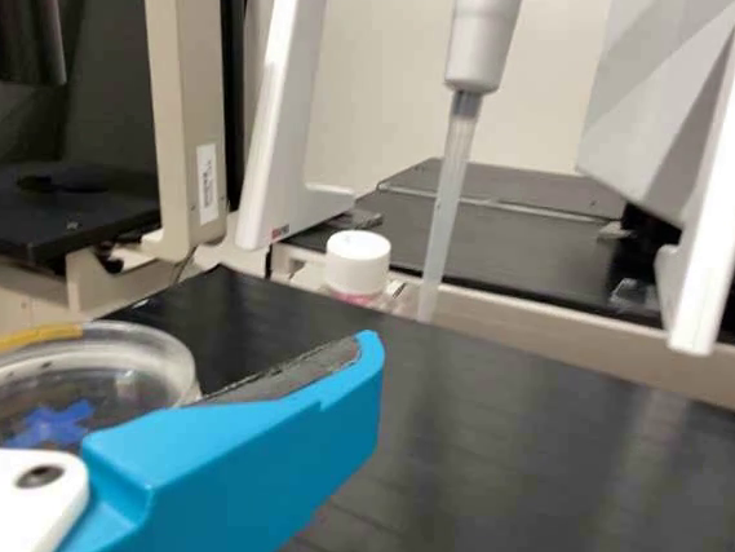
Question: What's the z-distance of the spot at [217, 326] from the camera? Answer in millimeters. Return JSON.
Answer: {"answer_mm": 308}

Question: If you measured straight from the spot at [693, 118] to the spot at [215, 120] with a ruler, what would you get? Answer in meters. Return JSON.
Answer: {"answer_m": 0.301}

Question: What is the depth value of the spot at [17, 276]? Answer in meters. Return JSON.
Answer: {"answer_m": 0.487}

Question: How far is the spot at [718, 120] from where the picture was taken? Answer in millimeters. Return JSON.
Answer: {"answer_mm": 283}

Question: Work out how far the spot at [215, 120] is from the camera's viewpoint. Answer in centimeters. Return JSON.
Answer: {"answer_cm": 39.0}

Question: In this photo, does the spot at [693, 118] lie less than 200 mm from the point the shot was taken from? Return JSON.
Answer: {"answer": false}

